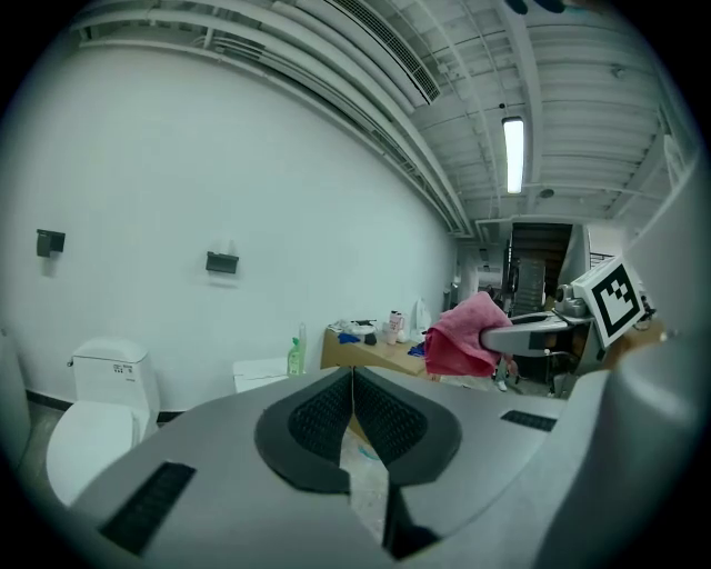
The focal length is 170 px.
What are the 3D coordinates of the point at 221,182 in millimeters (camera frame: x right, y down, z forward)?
(-693, -557, 671)

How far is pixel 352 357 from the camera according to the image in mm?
1057

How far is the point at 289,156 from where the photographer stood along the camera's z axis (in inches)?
34.94

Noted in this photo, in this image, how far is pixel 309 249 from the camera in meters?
1.091

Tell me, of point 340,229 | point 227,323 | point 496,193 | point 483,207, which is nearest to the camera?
point 227,323

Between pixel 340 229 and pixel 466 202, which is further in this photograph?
pixel 466 202

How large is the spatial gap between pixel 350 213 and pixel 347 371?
4.438 ft

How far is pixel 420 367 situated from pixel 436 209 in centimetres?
254.6

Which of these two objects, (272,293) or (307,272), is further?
(307,272)

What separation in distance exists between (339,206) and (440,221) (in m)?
2.189

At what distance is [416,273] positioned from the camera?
82.51 inches

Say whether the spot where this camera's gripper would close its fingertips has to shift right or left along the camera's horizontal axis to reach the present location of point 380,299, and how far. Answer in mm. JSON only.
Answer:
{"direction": "right", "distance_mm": 276}

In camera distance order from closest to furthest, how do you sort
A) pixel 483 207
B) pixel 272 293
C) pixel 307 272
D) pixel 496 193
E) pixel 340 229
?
pixel 272 293, pixel 307 272, pixel 340 229, pixel 496 193, pixel 483 207

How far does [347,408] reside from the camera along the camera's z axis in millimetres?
93

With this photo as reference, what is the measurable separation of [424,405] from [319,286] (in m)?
1.145

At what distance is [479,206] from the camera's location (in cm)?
218.4

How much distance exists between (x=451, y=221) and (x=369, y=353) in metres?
2.715

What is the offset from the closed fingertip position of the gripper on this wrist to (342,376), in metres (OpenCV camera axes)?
(-0.013, 0.000, -0.017)

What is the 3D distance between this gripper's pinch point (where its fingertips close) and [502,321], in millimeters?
196

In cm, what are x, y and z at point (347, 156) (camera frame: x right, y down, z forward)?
(-4.0, -109.3, 118.5)

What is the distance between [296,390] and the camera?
0.075 metres

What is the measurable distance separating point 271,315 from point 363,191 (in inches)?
48.83

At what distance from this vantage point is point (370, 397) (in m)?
0.084

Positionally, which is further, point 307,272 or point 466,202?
point 466,202

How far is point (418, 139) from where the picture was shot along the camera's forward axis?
3.634 ft

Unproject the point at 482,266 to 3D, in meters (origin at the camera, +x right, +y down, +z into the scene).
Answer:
(3.280, -0.531, 3.568)

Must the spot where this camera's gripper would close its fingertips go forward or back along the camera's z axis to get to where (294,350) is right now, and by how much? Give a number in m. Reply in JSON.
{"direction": "forward", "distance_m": 0.648}
